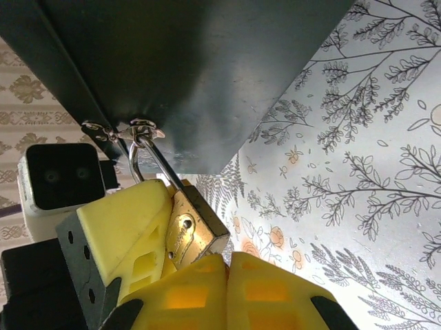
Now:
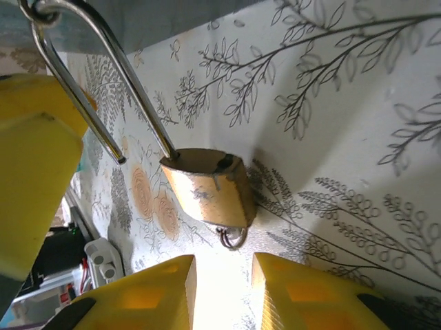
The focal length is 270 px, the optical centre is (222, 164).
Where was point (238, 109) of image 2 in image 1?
[332, 217]
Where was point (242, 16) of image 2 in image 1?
[331, 167]
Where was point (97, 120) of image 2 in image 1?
moved
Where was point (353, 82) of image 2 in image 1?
[399, 216]
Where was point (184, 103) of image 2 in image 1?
[291, 205]
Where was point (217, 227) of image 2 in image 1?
hidden
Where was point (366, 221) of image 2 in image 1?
[418, 293]
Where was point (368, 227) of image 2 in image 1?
[420, 296]
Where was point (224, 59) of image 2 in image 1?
[320, 186]
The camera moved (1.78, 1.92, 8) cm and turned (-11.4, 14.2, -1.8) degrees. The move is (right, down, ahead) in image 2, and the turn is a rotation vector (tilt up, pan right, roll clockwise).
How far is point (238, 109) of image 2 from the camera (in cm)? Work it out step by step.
Match in image 1: (332, 217)
Lens distortion: small
Corrected for the turn = (332, 217) rotated by (11.4, -14.2, 1.8) degrees = (258, 163)
Parallax in y = 163 - 109 = 54 px
Pixels from centre = 163 - 164 = -1 px
Depth = (focal length * move down - pixels from centre * move ahead) / parallax = (270 * 1.92 - (-1) * 8) / 54 = (518.4 - (-8)) / 54 = 526.4 / 54 = 9.7 cm
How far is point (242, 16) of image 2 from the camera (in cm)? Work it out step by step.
Match in image 1: (331, 167)
Lens distortion: small
Corrected for the turn = (331, 167) rotated by (11.4, -14.2, 1.8) degrees = (261, 116)
Parallax in y = 116 - 16 = 100 px
Pixels from centre = 116 - 164 = -48 px
Depth = (focal length * move down - pixels from centre * move ahead) / parallax = (270 * 1.92 - (-48) * 8) / 100 = (518.4 - (-384)) / 100 = 902.4 / 100 = 9.0 cm
